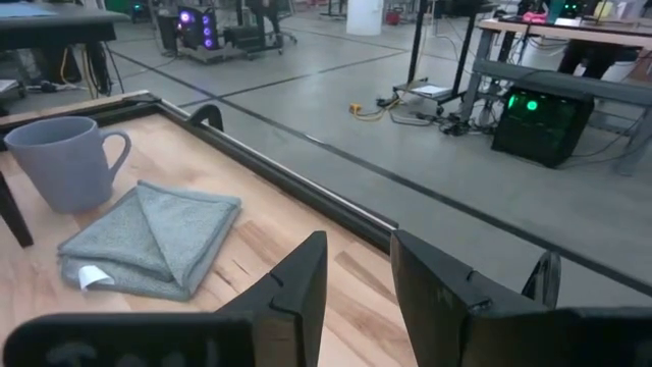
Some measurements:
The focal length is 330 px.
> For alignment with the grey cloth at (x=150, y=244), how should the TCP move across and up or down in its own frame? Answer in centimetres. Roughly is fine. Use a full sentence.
To line the gripper up with the grey cloth at (x=150, y=244) in its own frame, it should move 20 cm left and 13 cm down.
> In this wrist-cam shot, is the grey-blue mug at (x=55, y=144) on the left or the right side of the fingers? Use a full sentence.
To center on the grey-blue mug at (x=55, y=144), the arm must translate left.
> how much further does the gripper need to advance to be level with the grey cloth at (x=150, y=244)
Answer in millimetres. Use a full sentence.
The axial distance from the jaws to the grey cloth at (x=150, y=244) is 216 mm.
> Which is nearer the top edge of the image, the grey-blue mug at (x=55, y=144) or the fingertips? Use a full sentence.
The grey-blue mug at (x=55, y=144) is nearer the top of the image than the fingertips.
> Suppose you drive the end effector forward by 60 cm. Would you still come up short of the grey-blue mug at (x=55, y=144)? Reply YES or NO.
NO
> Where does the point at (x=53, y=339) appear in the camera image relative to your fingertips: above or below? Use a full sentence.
In the camera image, the point at (x=53, y=339) is below the fingertips.
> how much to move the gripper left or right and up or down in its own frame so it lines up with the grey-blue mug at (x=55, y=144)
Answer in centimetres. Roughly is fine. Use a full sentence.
The sideways and vertical offset from the gripper's axis to the grey-blue mug at (x=55, y=144) is 31 cm left and 3 cm down.
